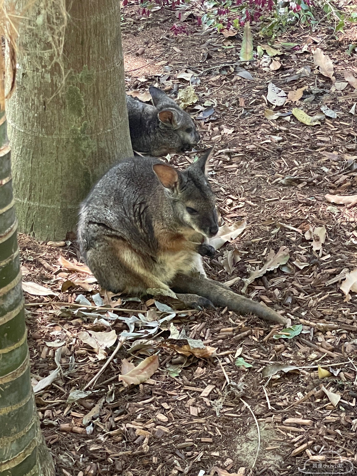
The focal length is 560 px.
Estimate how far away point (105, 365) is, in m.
3.404
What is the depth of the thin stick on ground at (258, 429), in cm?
290.6
